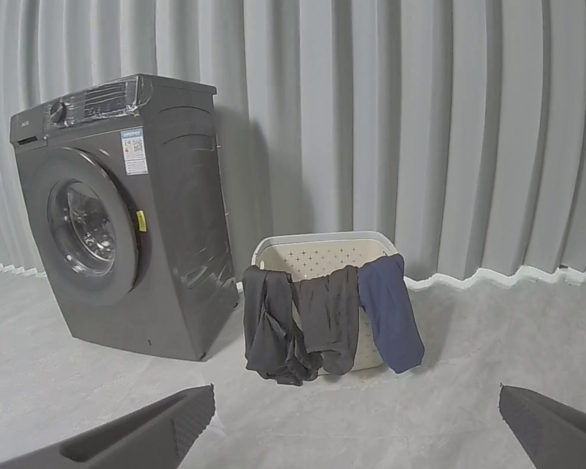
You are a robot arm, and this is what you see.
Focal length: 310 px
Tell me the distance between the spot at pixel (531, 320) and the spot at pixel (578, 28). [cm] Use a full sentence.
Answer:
The real-world distance between the spot at pixel (531, 320) and the spot at pixel (578, 28) is approximately 122.8 centimeters.
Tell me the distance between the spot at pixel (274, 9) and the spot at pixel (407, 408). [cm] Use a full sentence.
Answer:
The real-world distance between the spot at pixel (274, 9) and the spot at pixel (407, 408) is approximately 139.0 centimeters.
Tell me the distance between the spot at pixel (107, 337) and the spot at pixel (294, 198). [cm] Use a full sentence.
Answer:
The real-world distance between the spot at pixel (107, 337) and the spot at pixel (294, 198) is approximately 89.6 centimeters.
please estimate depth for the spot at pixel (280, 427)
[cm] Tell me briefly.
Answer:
The spot at pixel (280, 427) sits 69.9 centimeters from the camera.
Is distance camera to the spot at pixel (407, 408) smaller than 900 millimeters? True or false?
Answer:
true
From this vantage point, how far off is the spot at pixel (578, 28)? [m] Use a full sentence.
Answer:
Seen from the camera, the spot at pixel (578, 28) lies at a depth of 0.748 meters.
